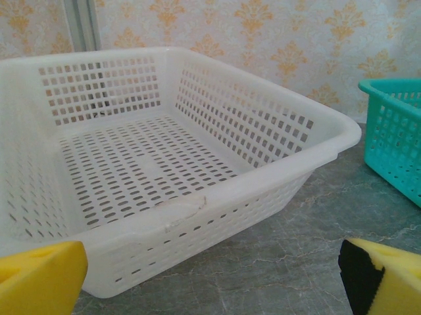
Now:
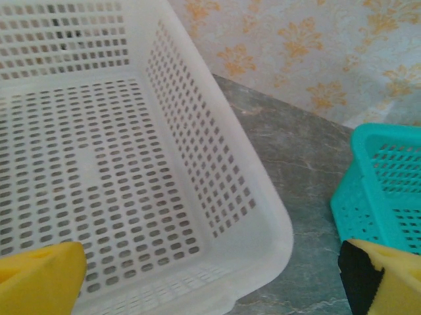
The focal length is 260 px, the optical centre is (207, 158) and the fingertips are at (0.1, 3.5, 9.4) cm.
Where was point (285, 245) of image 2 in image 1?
[352, 126]
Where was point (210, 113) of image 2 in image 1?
[242, 88]
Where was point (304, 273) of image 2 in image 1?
[374, 211]
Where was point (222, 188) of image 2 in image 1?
[269, 134]
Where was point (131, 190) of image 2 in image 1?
[192, 174]
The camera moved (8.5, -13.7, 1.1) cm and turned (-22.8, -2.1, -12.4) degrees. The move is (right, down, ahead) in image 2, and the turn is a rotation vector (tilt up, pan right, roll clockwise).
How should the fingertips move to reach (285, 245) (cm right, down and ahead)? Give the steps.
In image 1: (352, 126)
Lens distortion: small
Corrected for the turn = (352, 126) rotated by (22.8, 2.1, 12.4) degrees = (399, 48)
Shift in y = 48 - 245 = -197 px
Pixels from centre = 48 - 158 = -110 px
Depth = (focal length × move down - pixels from centre × move ahead) / shift = (260 × (-13.7) - (-110) × 1.1) / (-197) = (-3562 - (-121)) / (-197) = -3441 / (-197) = 17.5 cm
Right of the camera = (x - centre x) × depth / focal length = (285 - 207) × 17.5 / 260 = 5.2 cm
Down from the camera = (y - centre y) × depth / focal length = (245 - 158) × 17.5 / 260 = 5.9 cm
Offset = (right, down, depth) - fingertips = (5.2, 5.9, 17.5) - (0.1, 3.5, 9.4) = (5.1, 2.4, 8.1) cm
Would the fingertips close on that exact spot? no
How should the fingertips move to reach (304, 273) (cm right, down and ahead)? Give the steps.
In image 1: (374, 211)
Lens distortion: small
Corrected for the turn = (374, 211) rotated by (22.8, 2.1, 12.4) degrees = (379, 143)
Shift in y = 143 - 273 = -130 px
Pixels from centre = 143 - 158 = -15 px
Depth = (focal length × move down - pixels from centre × move ahead) / shift = (260 × (-13.7) - (-15) × 1.1) / (-130) = (-3562 - (-16.5)) / (-130) = -3545.5 / (-130) = 27.3 cm
Right of the camera ≈ 10.3 cm
Down from the camera ≈ 12.3 cm
Offset = (right, down, depth) - fingertips = (10.3, 12.3, 27.3) - (0.1, 3.5, 9.4) = (10.2, 8.8, 17.9) cm
Would the fingertips close on that exact spot? no
